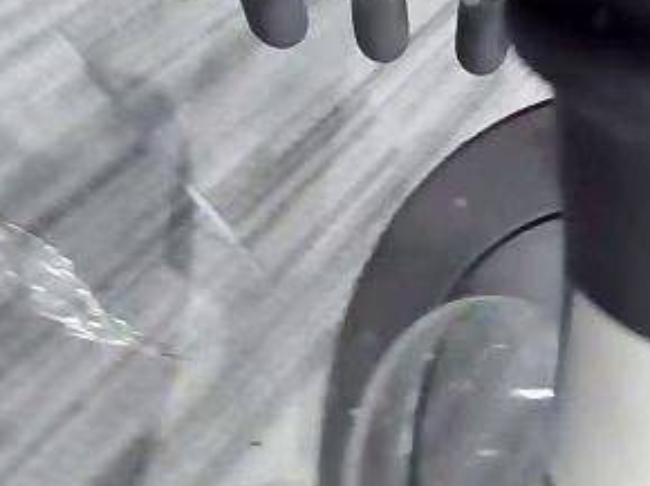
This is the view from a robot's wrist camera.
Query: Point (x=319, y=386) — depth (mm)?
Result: 714mm
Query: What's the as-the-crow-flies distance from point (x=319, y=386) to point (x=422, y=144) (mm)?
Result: 281mm
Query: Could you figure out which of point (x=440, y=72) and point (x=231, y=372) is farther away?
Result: Point (x=440, y=72)
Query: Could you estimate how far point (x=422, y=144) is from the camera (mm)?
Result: 760mm
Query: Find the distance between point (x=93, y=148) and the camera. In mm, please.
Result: 590mm
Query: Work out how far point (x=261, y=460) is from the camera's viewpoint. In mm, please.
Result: 688mm
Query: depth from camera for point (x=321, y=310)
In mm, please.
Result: 709mm
